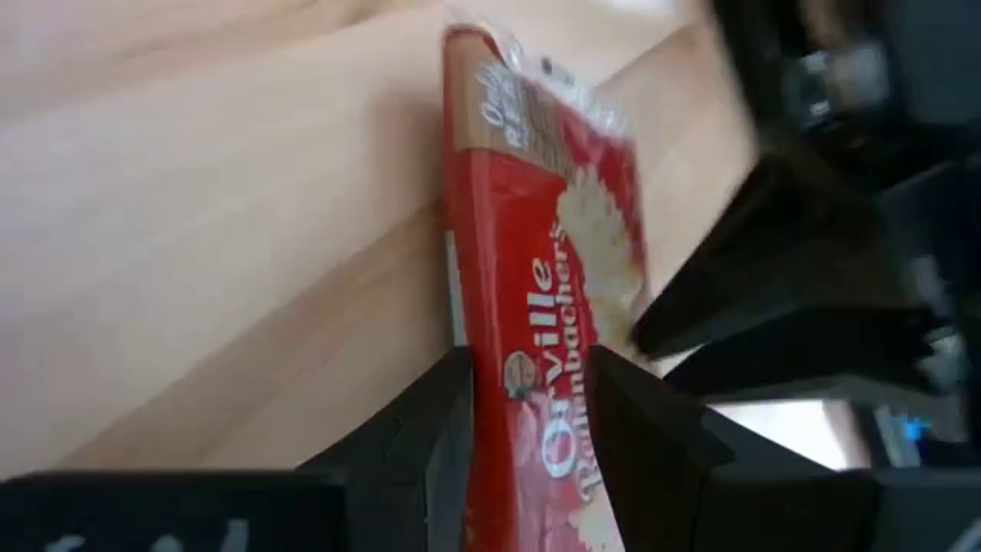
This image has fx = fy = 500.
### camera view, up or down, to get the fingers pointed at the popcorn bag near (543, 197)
Up, in the camera frame.

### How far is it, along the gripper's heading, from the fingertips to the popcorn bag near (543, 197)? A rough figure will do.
Roughly 3 centimetres ahead of the tips.

